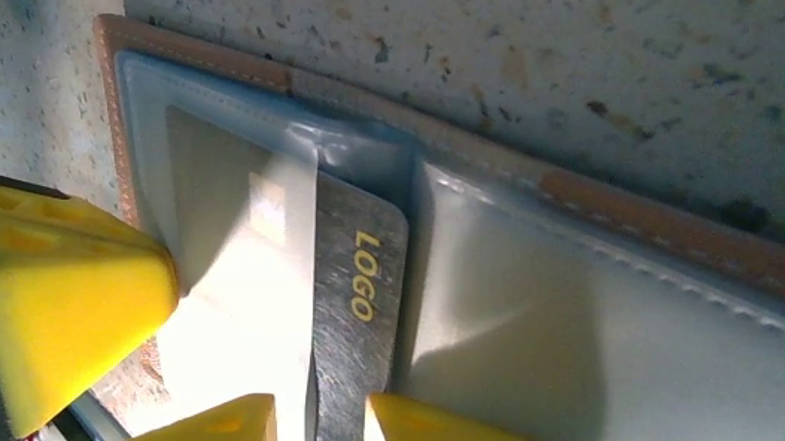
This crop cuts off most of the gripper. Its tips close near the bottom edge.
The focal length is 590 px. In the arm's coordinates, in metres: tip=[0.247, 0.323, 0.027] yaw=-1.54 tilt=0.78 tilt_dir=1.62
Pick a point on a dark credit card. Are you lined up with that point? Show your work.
Dark credit card: pixel (358, 274)
Spot straight below the gripper: (350, 398)
Gap right in the picture ≈ 0.001 m
Gap up in the picture ≈ 0.025 m
Picture right, in the arm's axes = (cos(yaw), sin(yaw)) = (cos(-1.54), sin(-1.54)) = (0.031, -1.000)
Picture up, in the arm's axes = (-sin(yaw), cos(yaw)) = (1.000, 0.031)
Move = gap right * picture right + gap up * picture up = 0.001 * (0.031, -1.000) + 0.025 * (1.000, 0.031) = (0.025, 0.000) m
Goal = tip + move = (0.247, 0.323) + (0.025, 0.000) = (0.272, 0.323) m
Length of the move = sqrt(0.025^2 + 0.000^2) = 0.025 m
Lined up (within 0.02 m)? 0.025 >= 0.02, so no
